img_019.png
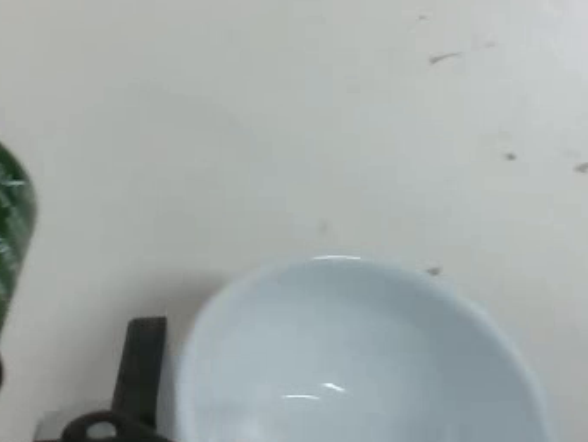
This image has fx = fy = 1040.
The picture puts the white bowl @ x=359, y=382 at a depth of 44.1 cm.
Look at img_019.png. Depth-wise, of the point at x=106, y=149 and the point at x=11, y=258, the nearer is the point at x=11, y=258.
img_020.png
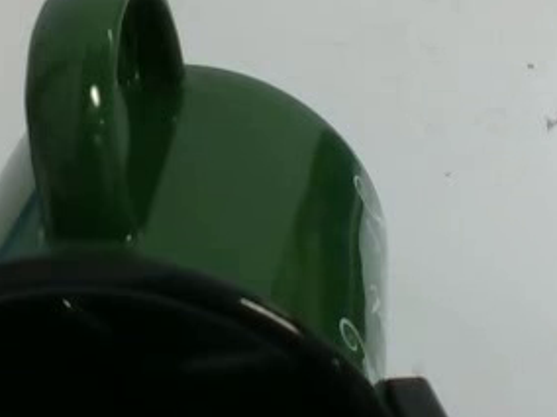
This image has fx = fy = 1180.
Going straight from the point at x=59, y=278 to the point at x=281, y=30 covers 36.6 cm.
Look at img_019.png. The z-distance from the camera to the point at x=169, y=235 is 50.2 cm.
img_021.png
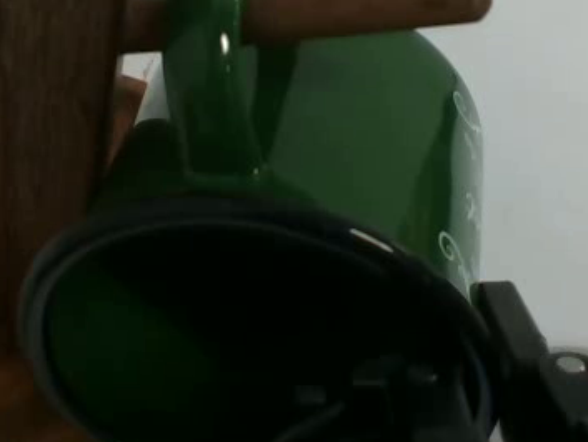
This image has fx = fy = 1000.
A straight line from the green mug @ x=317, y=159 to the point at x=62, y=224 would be 6.5 cm long.
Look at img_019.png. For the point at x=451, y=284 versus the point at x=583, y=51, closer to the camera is the point at x=451, y=284.
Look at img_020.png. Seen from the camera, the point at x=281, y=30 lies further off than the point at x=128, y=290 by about 35.4 cm.
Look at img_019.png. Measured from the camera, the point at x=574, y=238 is 60.5 cm away.
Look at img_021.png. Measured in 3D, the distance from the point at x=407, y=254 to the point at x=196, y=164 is 3.6 cm.
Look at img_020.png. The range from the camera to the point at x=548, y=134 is 52.4 cm.
